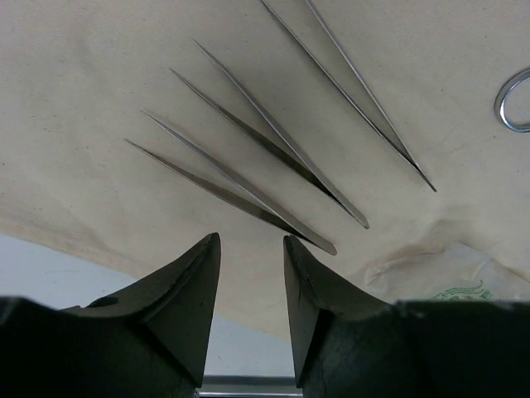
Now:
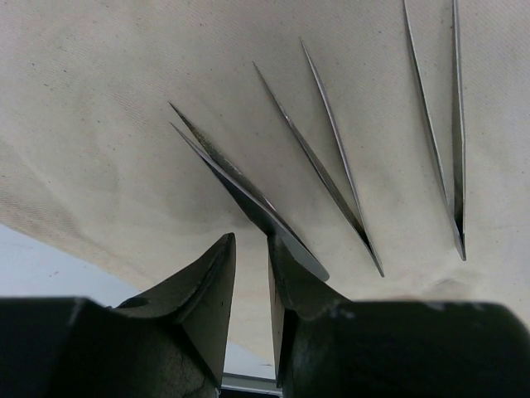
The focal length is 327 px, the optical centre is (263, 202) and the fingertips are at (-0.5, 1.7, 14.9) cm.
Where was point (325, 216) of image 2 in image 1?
[286, 181]
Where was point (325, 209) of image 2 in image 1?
[282, 174]
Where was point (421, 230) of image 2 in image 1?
[382, 173]
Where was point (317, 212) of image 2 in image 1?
[278, 178]
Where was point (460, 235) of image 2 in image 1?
[419, 171]
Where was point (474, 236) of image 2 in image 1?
[438, 166]
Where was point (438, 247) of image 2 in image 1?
[409, 186]
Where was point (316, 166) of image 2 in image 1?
[255, 137]
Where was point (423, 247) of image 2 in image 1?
[394, 190]
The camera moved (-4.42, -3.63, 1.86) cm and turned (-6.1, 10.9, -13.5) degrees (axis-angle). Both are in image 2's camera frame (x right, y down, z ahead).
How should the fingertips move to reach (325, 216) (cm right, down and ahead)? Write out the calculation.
Same point in image 1: (286, 181)
Lens distortion: small
Without the rotation = (286, 181) rotated by (6.1, -10.9, 13.5) degrees = (232, 144)
Parallax in x = 232 - 325 = -93 px
Pixels from centre = 232 - 263 = -31 px
Depth = (focal length · move right - pixels from centre · move ahead) / parallax = (327 · (-4.42) - (-31) · 1.86) / (-93) = (-1445.34 - (-57.66)) / (-93) = -1387.68 / (-93) = 14.9 cm
Right of the camera = (x - centre x) · depth / focal length = (325 - 263) · 14.9 / 327 = 2.8 cm
Down from the camera = (y - centre y) · depth / focal length = (216 - 202) · 14.9 / 327 = 0.6 cm
From the fingertips = (right, down, depth) - fingertips = (2.8, 0.6, 14.9) - (-0.5, 1.7, 14.9) = (3.3, -1.1, 0.0) cm
Between the fingers? maybe
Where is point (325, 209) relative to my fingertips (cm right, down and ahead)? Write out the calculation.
Same point in image 1: (282, 174)
Lens distortion: small
Without the rotation = (282, 174) rotated by (6.1, -10.9, 13.5) degrees = (230, 136)
Parallax in x = 230 - 325 = -95 px
Pixels from centre = 230 - 263 = -33 px
Depth = (focal length · move right - pixels from centre · move ahead) / parallax = (327 · (-4.42) - (-33) · 1.86) / (-95) = (-1445.34 - (-61.38)) / (-95) = -1383.96 / (-95) = 14.6 cm
Right of the camera = (x - centre x) · depth / focal length = (325 - 263) · 14.6 / 327 = 2.8 cm
Down from the camera = (y - centre y) · depth / focal length = (209 - 202) · 14.6 / 327 = 0.3 cm
From the fingertips = (right, down, depth) - fingertips = (2.8, 0.3, 14.6) - (-0.5, 1.7, 14.9) = (3.3, -1.4, -0.3) cm
Between the fingers? maybe
